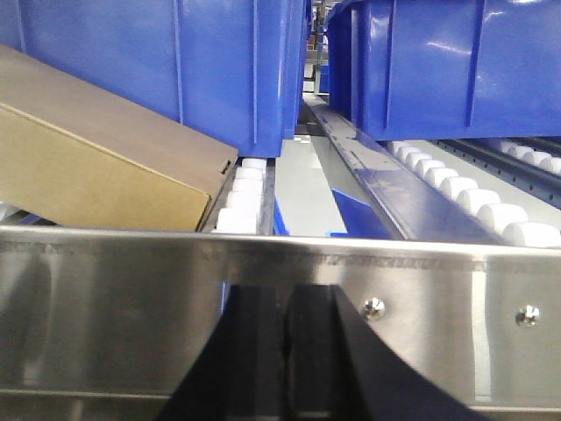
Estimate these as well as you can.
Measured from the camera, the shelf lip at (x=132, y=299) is 174mm away.
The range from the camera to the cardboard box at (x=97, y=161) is 232mm.
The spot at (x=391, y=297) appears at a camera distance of 175mm.
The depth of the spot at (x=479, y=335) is 176mm.
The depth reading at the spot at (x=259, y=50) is 361mm.
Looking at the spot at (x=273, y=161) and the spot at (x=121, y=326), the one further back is the spot at (x=273, y=161).
